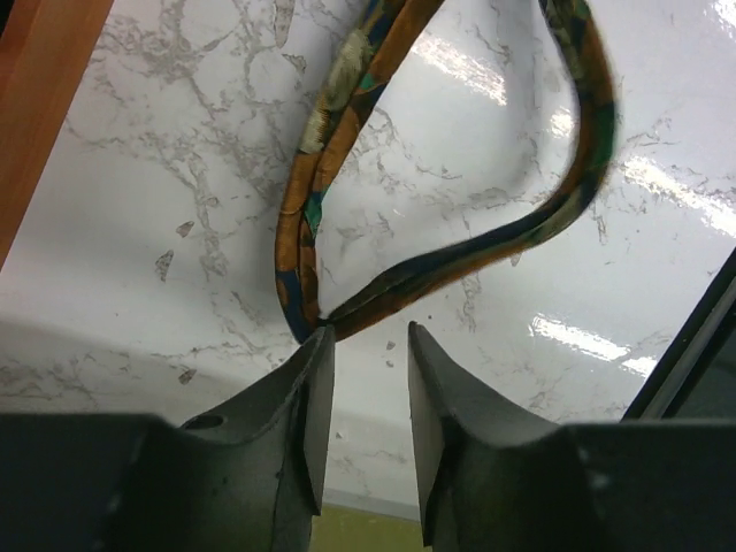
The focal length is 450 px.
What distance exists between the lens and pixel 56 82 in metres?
0.168

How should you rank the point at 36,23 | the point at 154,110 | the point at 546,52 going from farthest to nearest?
the point at 546,52
the point at 154,110
the point at 36,23

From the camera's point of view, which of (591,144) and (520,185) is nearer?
(591,144)

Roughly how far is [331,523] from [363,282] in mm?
134

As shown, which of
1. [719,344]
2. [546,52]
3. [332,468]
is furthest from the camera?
[719,344]

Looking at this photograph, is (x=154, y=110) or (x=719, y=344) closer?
(x=154, y=110)

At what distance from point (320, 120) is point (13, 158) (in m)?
0.117

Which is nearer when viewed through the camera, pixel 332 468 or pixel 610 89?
pixel 610 89

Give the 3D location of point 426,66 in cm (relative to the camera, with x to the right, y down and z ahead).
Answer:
(2.4, -9.9, 21.1)

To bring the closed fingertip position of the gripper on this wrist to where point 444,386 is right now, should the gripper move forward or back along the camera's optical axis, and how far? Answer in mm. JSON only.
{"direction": "back", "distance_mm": 57}

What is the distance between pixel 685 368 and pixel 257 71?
1.083ft

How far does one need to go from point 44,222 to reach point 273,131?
0.110 m

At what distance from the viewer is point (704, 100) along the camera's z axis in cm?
24.6

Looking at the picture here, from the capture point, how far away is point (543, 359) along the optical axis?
0.282 meters

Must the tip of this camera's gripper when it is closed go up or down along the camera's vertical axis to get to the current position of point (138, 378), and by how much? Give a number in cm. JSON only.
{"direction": "down", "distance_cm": 3.4}

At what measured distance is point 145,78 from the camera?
190 mm

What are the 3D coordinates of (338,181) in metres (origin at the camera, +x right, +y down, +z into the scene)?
(-0.018, -0.047, 0.220)

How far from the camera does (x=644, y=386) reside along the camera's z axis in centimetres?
30.8

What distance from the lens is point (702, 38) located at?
23.4cm

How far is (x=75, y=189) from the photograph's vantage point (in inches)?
7.81

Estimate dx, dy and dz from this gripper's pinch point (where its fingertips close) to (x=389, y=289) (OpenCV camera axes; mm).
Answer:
(8, -14, 47)

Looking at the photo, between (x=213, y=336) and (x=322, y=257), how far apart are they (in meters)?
0.070

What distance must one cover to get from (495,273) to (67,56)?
0.715ft

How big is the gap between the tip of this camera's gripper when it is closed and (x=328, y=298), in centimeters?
9.4

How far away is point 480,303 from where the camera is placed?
0.850 ft

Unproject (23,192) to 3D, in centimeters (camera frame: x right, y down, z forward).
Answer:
(-14.7, -3.6, 18.7)

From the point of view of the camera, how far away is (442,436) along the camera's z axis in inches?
2.74
